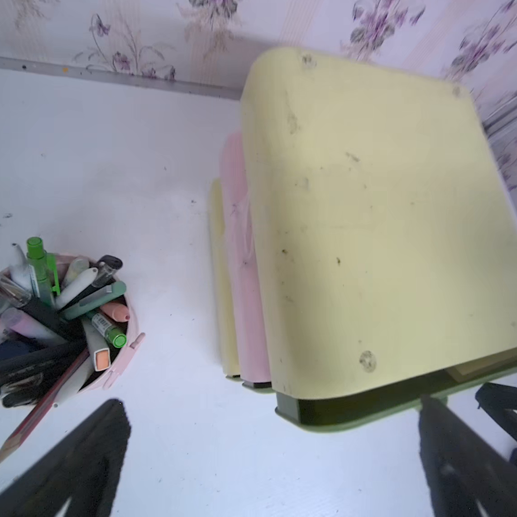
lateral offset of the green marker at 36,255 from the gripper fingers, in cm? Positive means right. -15.8
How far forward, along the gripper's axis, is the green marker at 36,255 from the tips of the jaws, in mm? 110
